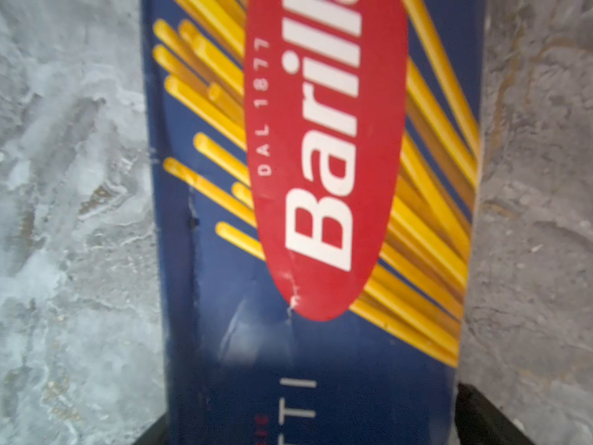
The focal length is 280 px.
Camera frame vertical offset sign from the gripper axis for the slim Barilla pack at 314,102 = up
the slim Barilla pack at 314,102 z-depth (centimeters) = 6
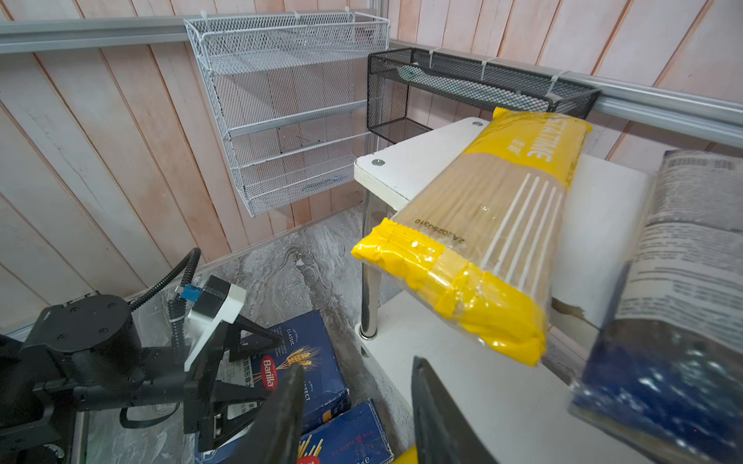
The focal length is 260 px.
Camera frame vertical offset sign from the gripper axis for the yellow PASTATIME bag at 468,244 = up
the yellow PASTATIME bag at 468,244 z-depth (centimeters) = 13
